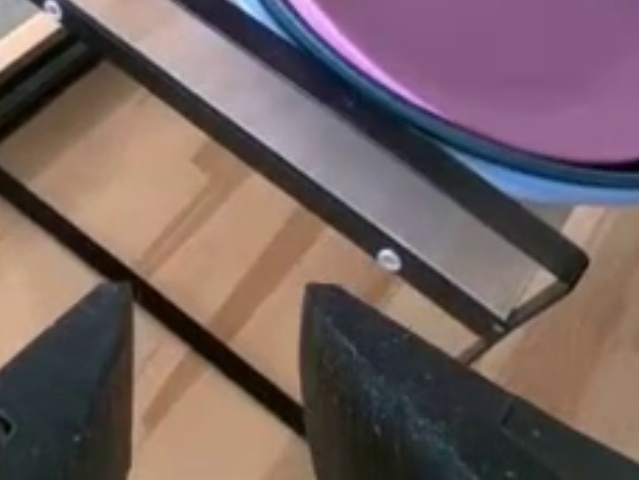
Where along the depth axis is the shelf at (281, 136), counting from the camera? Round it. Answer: approximately 0.27 metres
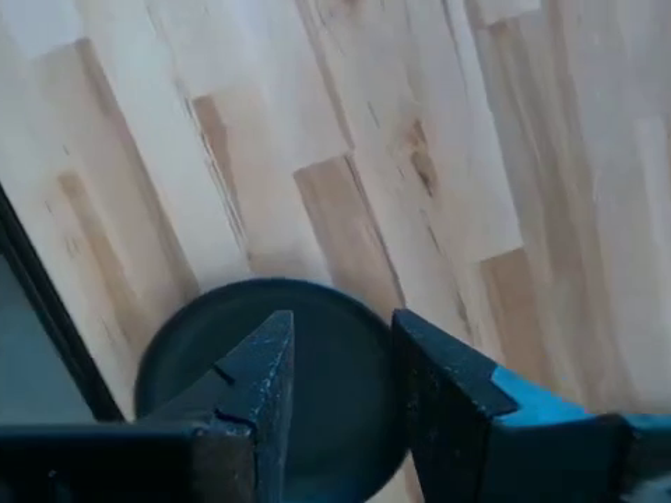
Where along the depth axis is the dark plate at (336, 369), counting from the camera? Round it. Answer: approximately 0.32 metres
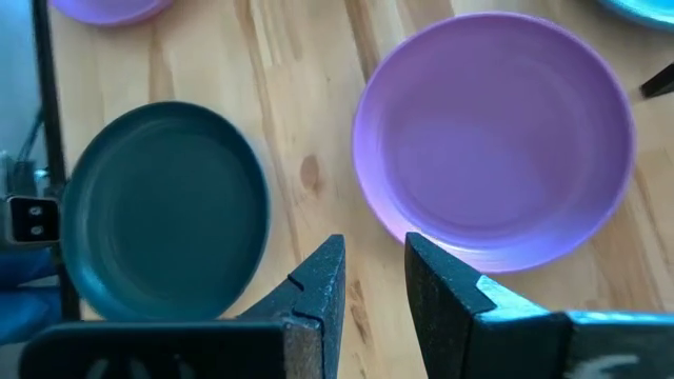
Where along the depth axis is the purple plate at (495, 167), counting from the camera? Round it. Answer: approximately 0.27 metres
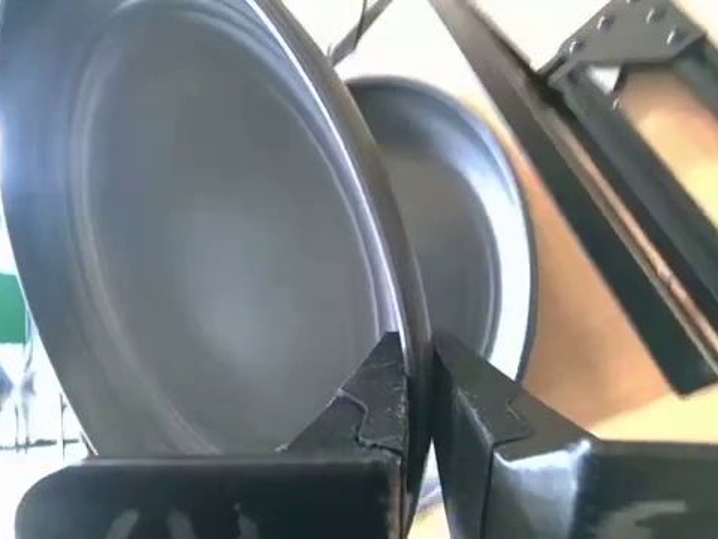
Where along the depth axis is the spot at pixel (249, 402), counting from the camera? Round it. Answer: approximately 0.16 metres
